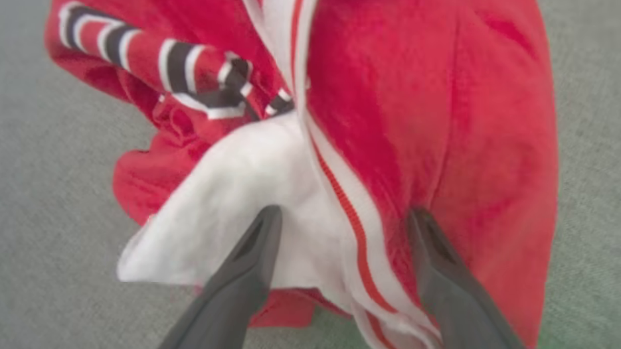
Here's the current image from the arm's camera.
### Does the spot at pixel x=606, y=147 fall at a range of less than 30 cm from the camera?
Yes.

### what depth is the spot at pixel x=568, y=145 at
In cm, please.
12.6 cm.

### What distance separates the spot at pixel x=68, y=282 from the spot at pixel x=569, y=95 in cm?
24.1 cm.

### Of the spot at pixel x=569, y=95 and the spot at pixel x=68, y=282, which one is farther from the camera?
The spot at pixel x=68, y=282.

### i need the depth for the spot at pixel x=619, y=340
In cm, please.
9.8 cm.

### Guess how far the spot at pixel x=5, y=339 is from the lens. In cm, please.
15.6 cm.

### Depth reading at the spot at pixel x=84, y=328 in cm?
14.6 cm.

